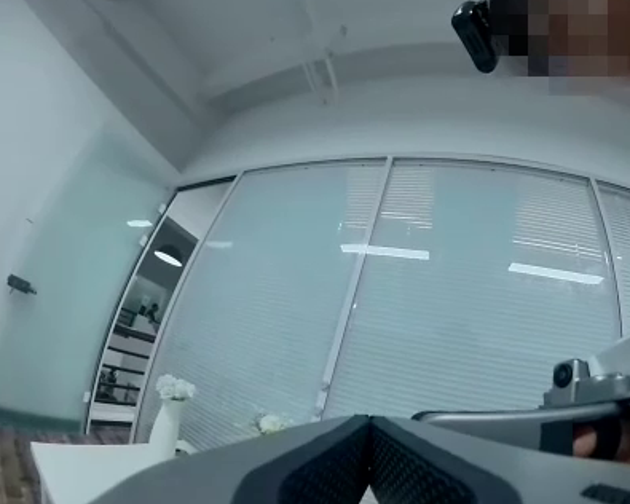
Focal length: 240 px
Say the depth of point (448, 110). Use meters. Number only. 1.41
What is the depth value of point (182, 263)? Use meters. Number only. 2.45
What's the distance to point (311, 311) from the camera position? Use meters. Number only. 0.99
Camera-to-point (509, 305) range? Use meters. Number only. 0.67
Camera distance of point (214, 243)? Use meters. Number only. 1.54
Between point (220, 410) and point (295, 219), which is nearer the lens? point (220, 410)
